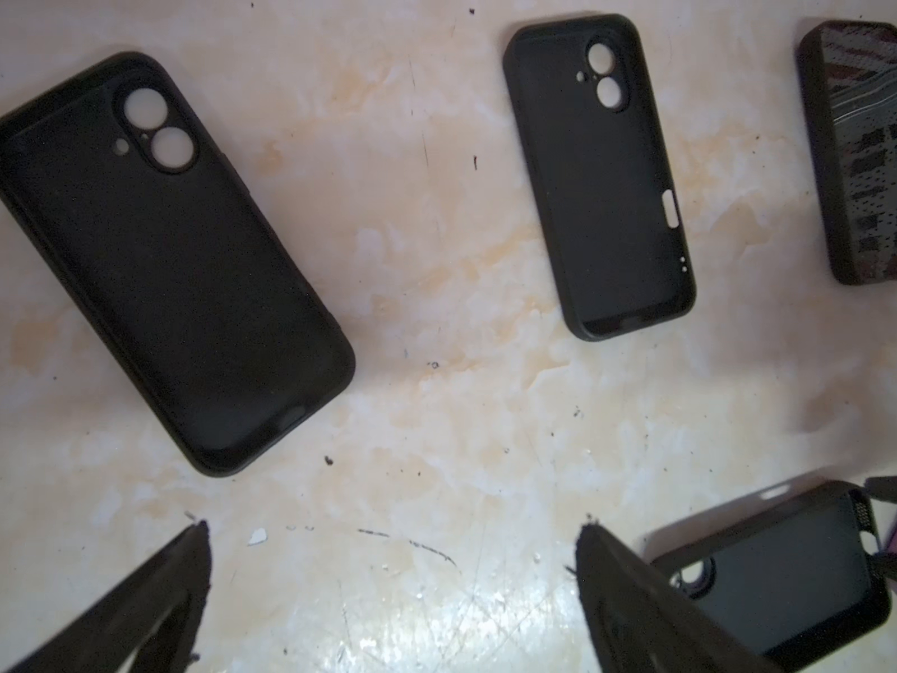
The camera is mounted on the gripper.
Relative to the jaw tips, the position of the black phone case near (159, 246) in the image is higher.
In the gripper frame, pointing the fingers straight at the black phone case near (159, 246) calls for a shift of 9 cm left and 5 cm up.
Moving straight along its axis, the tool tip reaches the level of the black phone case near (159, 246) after 9 cm.
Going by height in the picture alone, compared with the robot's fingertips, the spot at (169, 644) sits lower.
